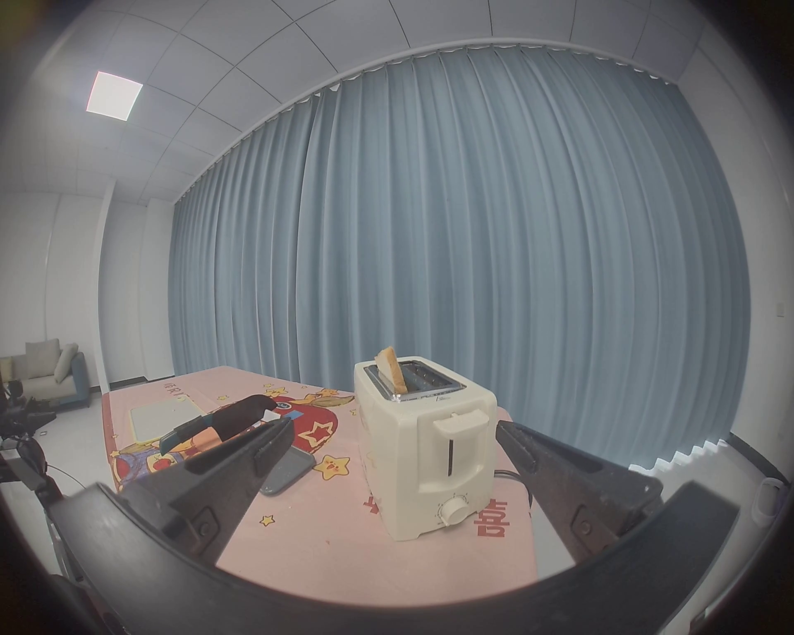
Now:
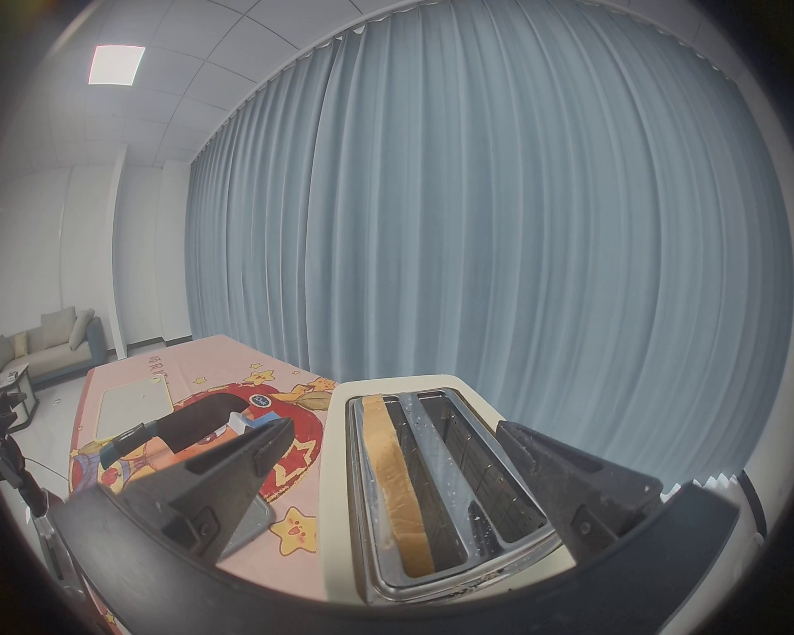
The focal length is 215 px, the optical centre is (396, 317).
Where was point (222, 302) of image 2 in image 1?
[210, 340]
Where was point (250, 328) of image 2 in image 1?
[240, 363]
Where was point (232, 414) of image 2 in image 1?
[266, 411]
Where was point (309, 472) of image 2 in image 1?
[333, 438]
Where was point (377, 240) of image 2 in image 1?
[358, 280]
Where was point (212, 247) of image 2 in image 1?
[199, 286]
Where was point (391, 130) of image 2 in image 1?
[365, 187]
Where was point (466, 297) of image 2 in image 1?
[434, 321]
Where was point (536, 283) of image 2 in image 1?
[488, 304]
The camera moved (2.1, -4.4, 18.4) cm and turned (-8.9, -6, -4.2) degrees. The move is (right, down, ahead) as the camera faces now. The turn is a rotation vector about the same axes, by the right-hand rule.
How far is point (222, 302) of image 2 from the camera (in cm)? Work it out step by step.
Same point in image 1: (210, 340)
Lens distortion: too large to triangulate
Estimated depth ≈ 178.8 cm
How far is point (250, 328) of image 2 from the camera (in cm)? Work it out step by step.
Same point in image 1: (240, 363)
Lens distortion: too large to triangulate
Estimated depth ≈ 158.7 cm
